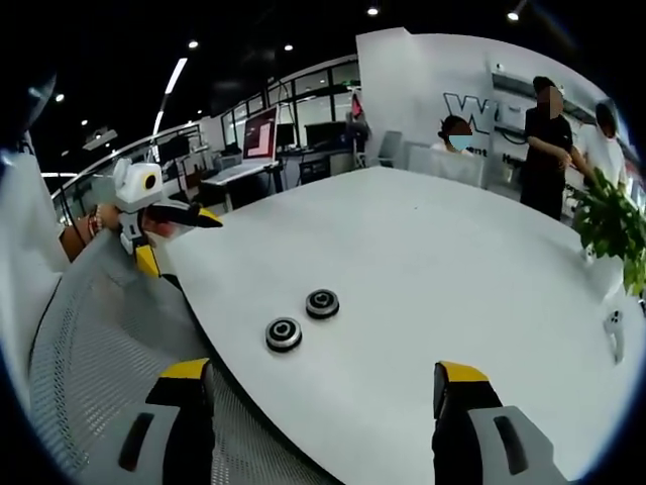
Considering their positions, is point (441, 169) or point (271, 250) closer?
point (271, 250)

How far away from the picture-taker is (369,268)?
35.2 cm

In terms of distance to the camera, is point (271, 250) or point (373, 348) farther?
point (271, 250)

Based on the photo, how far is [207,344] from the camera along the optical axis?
253mm

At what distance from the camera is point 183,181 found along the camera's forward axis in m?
3.15

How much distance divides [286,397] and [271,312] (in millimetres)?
126

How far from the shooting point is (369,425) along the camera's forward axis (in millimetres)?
151

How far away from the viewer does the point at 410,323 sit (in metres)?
0.25

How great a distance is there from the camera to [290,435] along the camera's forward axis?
0.15m

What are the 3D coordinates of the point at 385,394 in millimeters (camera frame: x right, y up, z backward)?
(60, -134, -177)

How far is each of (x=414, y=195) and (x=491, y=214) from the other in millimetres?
286

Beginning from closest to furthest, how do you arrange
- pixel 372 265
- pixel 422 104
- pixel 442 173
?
pixel 372 265, pixel 442 173, pixel 422 104

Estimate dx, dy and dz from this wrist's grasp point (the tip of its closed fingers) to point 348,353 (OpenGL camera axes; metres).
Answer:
(0.023, -0.043, -0.099)

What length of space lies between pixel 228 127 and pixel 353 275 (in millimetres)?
5594

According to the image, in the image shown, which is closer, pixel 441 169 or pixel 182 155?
pixel 441 169

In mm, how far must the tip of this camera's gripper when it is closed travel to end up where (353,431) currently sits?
101

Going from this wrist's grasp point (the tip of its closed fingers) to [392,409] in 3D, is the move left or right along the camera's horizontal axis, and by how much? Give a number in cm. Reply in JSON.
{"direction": "right", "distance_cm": 6.1}

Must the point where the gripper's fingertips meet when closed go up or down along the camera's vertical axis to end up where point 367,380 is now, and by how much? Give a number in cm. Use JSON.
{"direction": "down", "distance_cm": 6.3}

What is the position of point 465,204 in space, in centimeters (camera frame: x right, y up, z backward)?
(49.1, 19.4, -61.1)

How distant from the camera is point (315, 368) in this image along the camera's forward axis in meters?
0.21

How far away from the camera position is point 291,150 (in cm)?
230.3

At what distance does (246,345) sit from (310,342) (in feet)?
0.26

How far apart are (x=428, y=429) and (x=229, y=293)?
1.084 ft

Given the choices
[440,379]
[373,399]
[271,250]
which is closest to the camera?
[440,379]

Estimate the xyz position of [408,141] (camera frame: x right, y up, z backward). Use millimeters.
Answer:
(937, 1333, -2011)

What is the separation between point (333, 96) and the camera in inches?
116.16

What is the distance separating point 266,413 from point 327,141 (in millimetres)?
2739
